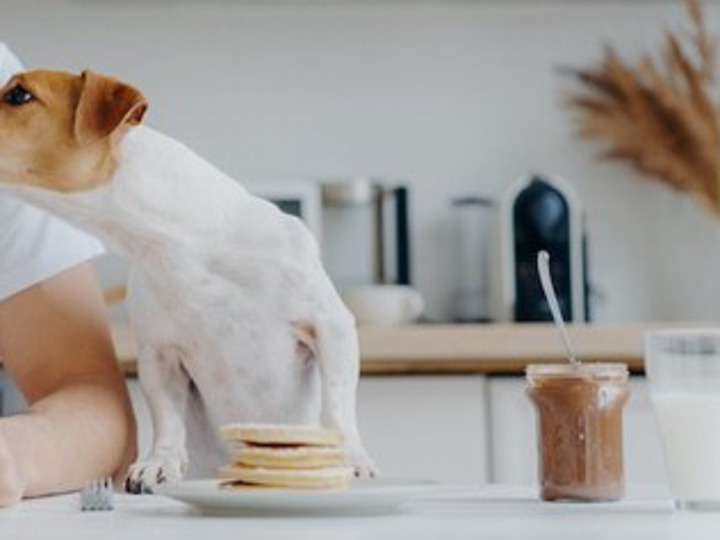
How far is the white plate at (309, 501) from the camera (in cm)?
122.0
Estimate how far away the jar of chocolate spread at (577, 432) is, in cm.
137.1
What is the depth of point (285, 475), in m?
1.245
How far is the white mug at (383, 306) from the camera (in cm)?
333.6
